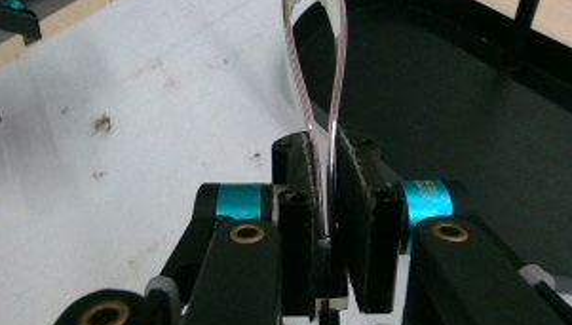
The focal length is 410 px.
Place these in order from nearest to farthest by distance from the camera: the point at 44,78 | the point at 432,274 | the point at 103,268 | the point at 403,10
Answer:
the point at 432,274 < the point at 103,268 < the point at 403,10 < the point at 44,78

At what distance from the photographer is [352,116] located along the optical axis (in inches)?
12.60

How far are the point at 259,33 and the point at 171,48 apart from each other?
0.091 metres

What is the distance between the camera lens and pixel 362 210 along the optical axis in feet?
0.265

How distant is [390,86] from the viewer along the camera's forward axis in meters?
0.330

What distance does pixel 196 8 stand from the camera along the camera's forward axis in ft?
1.434

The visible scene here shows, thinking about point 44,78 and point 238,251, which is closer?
point 238,251

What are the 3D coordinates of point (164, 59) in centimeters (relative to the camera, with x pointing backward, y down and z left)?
(-40.3, -10.2, 12.0)

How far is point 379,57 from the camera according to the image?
0.348m

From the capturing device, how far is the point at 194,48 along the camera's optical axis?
0.403 meters

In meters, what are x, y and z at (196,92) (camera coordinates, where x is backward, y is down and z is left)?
(-0.369, -0.063, 0.080)

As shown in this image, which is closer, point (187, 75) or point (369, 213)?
point (369, 213)

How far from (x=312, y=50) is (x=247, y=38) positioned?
0.069 meters

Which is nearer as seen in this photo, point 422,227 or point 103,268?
point 422,227

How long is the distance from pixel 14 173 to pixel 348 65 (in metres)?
0.308

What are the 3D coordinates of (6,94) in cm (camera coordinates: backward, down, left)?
(-42.3, -7.2, 29.2)

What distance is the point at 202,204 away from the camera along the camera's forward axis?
0.280ft

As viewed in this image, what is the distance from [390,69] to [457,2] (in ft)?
0.252

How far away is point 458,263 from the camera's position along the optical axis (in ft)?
0.204

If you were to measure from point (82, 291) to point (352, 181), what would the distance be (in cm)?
26.9

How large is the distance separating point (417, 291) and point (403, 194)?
1.9cm

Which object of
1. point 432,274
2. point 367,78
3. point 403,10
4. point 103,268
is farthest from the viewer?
point 403,10

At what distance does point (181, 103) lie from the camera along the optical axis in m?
0.366
